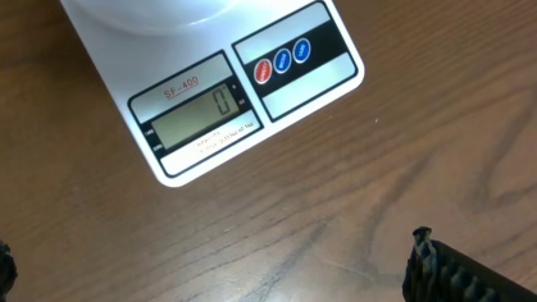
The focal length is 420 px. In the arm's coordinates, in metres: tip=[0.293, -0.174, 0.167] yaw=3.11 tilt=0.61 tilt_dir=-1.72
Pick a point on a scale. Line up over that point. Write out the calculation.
Scale: pixel (222, 50)
Going straight down, the gripper lands at: (187, 209)
Gap right in the image ≈ 0.019 m
Gap up in the image ≈ 0.099 m
Image right, in the arm's axes = (cos(yaw), sin(yaw)) = (cos(3.11), sin(3.11)) = (-1.000, 0.032)
Image up, in the arm's axes = (-sin(yaw), cos(yaw)) = (-0.032, -1.000)
Move = gap right × image right + gap up × image up = 0.019 × (-1.000, 0.032) + 0.099 × (-0.032, -1.000) = (-0.022, -0.098) m
Goal = tip + move = (0.293, -0.174) + (-0.022, -0.098) = (0.271, -0.272) m
Length of the move = √((-0.022)² + (-0.098)²) = 0.100 m
Already lined up (within 0.02 m)? 0.100 ≥ 0.02, so no
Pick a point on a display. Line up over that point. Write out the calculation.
Display: pixel (213, 108)
Going straight down, the gripper lands at: (187, 209)
Gap right in the image ≈ 0.014 m
Gap up in the image ≈ 0.062 m
Image right, in the arm's axes = (cos(yaw), sin(yaw)) = (cos(3.11), sin(3.11)) = (-1.000, 0.032)
Image up, in the arm's axes = (-sin(yaw), cos(yaw)) = (-0.032, -1.000)
Move = gap right × image right + gap up × image up = 0.014 × (-1.000, 0.032) + 0.062 × (-0.032, -1.000) = (-0.016, -0.062) m
Goal = tip + move = (0.293, -0.174) + (-0.016, -0.062) = (0.277, -0.236) m
Length of the move = √((-0.016)² + (-0.062)²) = 0.064 m
Already lined up (within 0.02 m)? 0.064 ≥ 0.02, so no
